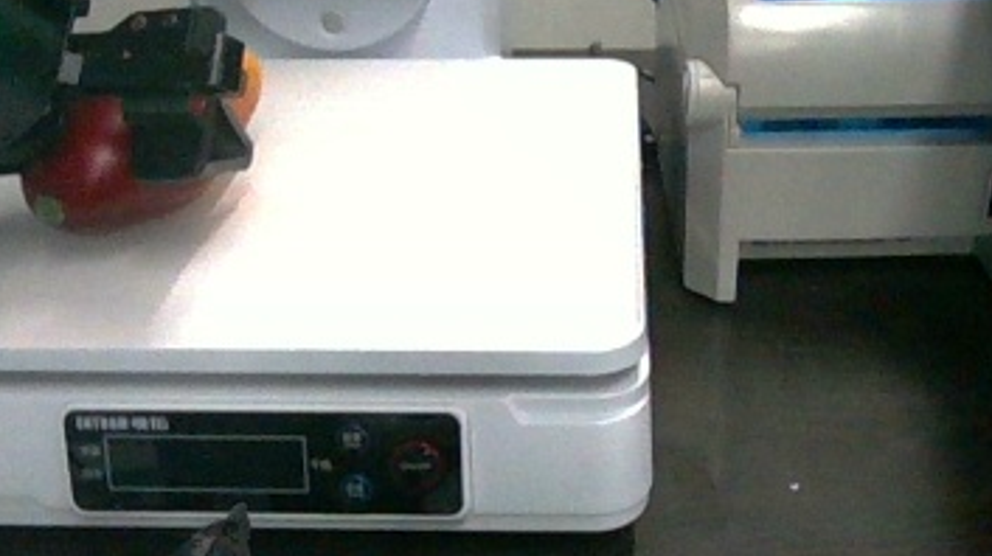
the mango at <91, 167> left or right of hand = left
the checkout at <799, 554> lateral side relative to the gripper = right
end effector advance needed to reach the checkout at <799, 554> = 23 cm
